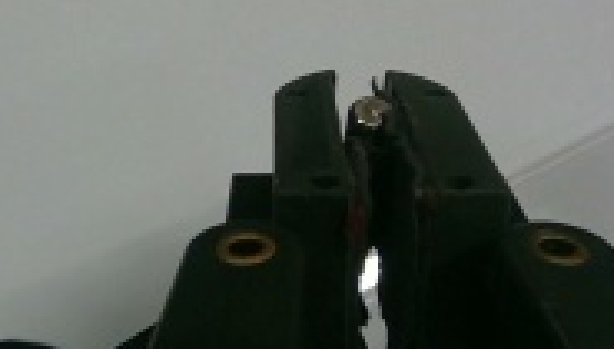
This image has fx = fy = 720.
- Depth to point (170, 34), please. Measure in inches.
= 7.7
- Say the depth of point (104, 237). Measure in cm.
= 15.5
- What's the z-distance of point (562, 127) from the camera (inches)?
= 7.4
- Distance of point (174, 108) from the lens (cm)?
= 17.9
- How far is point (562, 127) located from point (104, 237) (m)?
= 0.118
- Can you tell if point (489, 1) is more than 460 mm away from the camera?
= No
